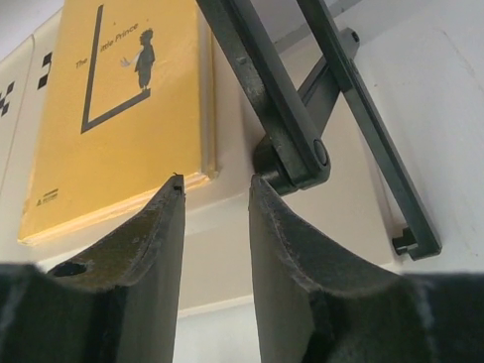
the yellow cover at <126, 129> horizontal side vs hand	left
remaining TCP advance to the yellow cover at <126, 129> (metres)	0.070
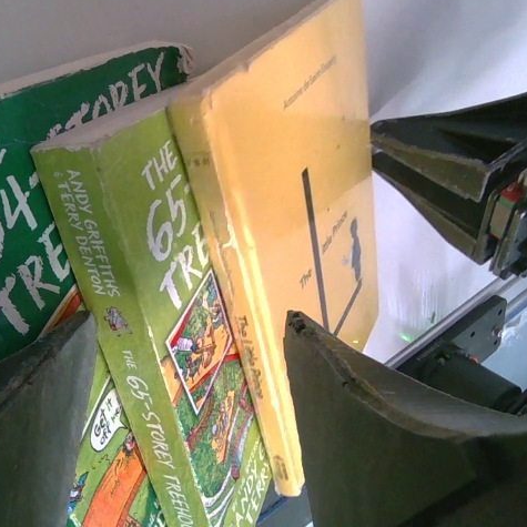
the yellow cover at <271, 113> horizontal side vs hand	right
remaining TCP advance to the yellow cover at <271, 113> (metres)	0.070
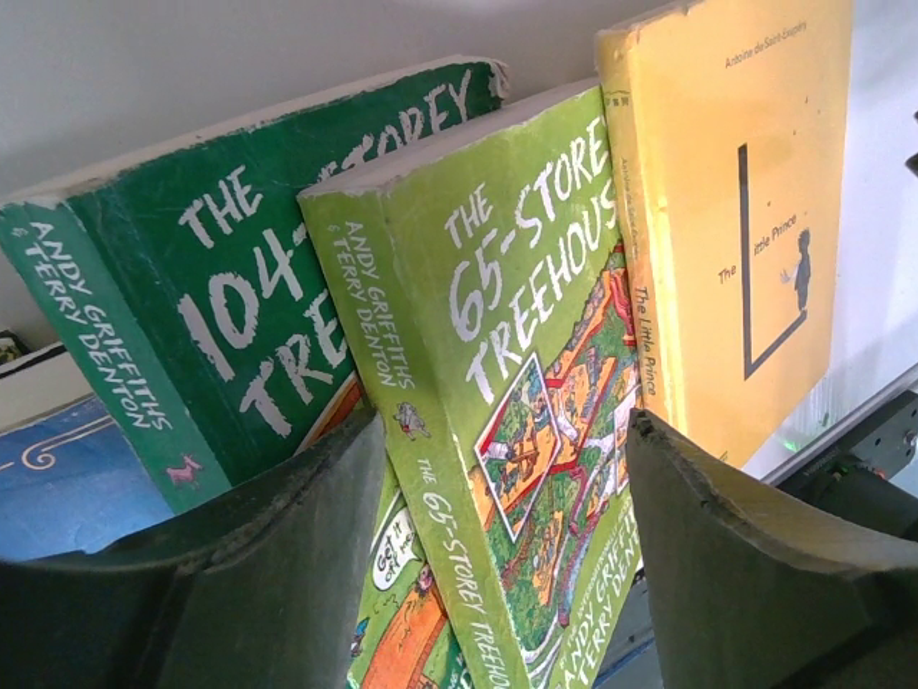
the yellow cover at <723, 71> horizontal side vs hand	right
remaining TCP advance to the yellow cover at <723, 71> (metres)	0.121
